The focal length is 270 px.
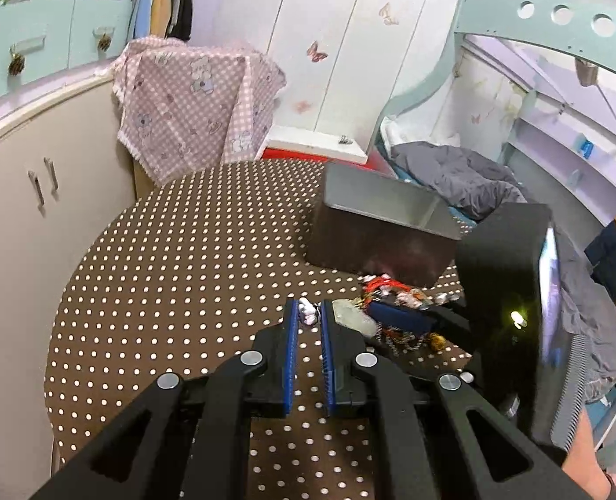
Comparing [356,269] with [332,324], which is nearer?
[332,324]

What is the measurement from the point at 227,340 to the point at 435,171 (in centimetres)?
131.4

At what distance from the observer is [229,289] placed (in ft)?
0.681

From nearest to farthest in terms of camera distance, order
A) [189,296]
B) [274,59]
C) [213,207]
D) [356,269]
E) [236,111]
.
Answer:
[189,296] < [356,269] < [213,207] < [236,111] < [274,59]

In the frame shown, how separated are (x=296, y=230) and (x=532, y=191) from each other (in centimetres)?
199.1

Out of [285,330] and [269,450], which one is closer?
[285,330]

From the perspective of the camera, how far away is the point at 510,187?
33.63 inches

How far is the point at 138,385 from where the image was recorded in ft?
0.428

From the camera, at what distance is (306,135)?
4.722ft

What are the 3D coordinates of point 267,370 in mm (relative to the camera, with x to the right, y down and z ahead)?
(-12, 36, 76)

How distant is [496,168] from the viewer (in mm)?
1309

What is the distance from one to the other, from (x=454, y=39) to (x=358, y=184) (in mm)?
1680

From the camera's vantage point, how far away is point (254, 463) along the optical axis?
0.386 feet

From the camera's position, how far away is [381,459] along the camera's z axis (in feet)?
0.137

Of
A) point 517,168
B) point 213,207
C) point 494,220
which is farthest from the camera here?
point 517,168

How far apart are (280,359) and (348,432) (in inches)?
4.31

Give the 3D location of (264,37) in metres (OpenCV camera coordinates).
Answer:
(-0.236, -1.146, 1.133)

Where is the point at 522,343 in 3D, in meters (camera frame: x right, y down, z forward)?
(0.069, 0.031, 0.064)

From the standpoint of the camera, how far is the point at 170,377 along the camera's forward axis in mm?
66

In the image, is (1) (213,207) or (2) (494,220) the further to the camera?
(1) (213,207)

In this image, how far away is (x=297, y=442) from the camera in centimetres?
13.4

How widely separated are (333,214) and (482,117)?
1.966m

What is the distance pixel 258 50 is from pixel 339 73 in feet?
1.565
